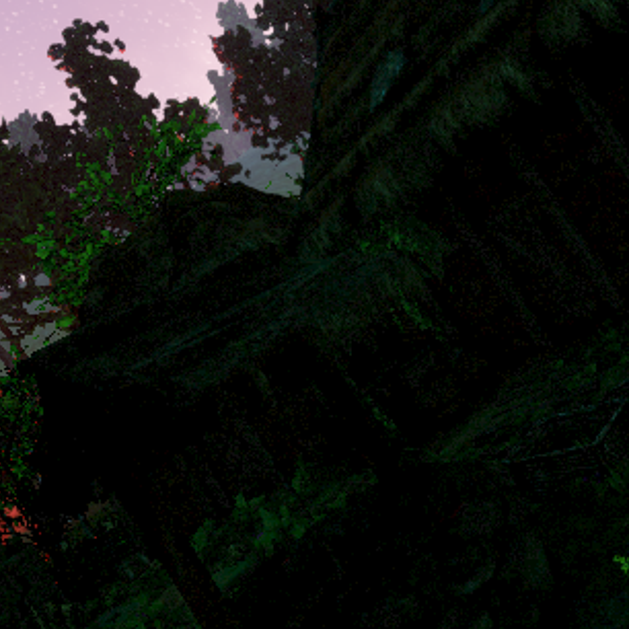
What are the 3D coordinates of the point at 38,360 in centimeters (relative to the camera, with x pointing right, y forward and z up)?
(-158, 380, -25)

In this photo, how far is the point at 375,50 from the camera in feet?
36.3

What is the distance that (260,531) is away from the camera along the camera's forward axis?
918 centimetres

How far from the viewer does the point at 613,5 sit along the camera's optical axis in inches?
255

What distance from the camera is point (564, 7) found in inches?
270

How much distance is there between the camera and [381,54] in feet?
36.9

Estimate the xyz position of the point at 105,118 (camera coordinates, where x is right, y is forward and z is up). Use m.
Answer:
(-18.10, 56.22, 17.20)

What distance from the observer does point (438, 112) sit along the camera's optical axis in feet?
28.7

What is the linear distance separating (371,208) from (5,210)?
51.5 m

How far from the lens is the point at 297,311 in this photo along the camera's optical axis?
3.79m

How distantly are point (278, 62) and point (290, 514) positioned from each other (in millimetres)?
55722

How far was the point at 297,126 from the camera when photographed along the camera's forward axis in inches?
2306

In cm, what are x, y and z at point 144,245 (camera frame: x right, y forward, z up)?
(-368, 1425, 154)

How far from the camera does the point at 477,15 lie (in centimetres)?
843
